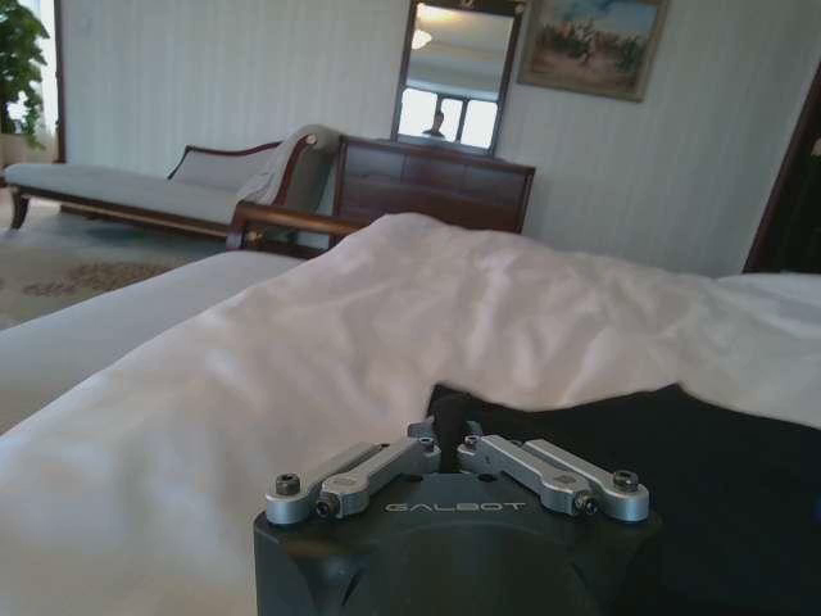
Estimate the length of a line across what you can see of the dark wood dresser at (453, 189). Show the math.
Physical span ≈ 115.0 cm
Edge pixels: (336, 178), (528, 196)
Apparent span = √((528 − 336)² + (196 − 178)²) = 193 px
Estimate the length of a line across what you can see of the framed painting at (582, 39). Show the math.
Physical span ≈ 78.6 cm
Edge pixels: (529, 31), (655, 51)
Apparent span = √((655 − 529)² + (51 − 31)²) = 128 px
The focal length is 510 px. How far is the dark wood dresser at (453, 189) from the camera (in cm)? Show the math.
Depth = focal length × physical span ÷ apparent span = 510 × 115.0 ÷ 193 = 303.9 cm
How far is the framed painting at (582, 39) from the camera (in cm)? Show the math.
Depth = focal length × physical span ÷ apparent span = 510 × 78.6 ÷ 128 = 313.2 cm
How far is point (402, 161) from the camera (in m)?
2.991
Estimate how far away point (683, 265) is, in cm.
343.2
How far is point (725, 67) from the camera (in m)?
3.099
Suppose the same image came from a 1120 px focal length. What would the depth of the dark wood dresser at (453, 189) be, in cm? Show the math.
Depth = focal length × physical span ÷ apparent span = 1120 × 115.0 ÷ 193 = 667.4 cm
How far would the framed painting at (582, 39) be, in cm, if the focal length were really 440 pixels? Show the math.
Depth = focal length × physical span ÷ apparent span = 440 × 78.6 ÷ 128 = 270.2 cm
